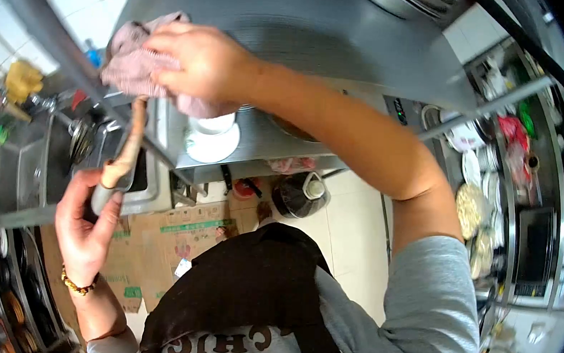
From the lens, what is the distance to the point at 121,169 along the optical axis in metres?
0.138

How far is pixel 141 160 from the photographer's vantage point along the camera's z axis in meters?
0.597

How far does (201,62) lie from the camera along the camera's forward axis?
0.162m

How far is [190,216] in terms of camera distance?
126.6 centimetres

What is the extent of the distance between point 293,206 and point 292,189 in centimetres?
9.3

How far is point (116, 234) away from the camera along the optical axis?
1.124 meters

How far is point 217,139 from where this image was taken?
58.3 centimetres

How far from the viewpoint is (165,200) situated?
585 mm

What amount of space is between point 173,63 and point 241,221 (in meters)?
1.261

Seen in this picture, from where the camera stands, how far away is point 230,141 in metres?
0.587

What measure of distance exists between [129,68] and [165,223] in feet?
4.202

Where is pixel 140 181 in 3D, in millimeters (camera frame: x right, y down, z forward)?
(-440, 11, 582)

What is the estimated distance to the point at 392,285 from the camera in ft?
0.556

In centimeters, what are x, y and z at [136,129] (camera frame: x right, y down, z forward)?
(-10.6, -3.7, 13.4)

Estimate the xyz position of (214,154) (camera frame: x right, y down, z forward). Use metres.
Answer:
(-0.182, -0.062, 0.577)
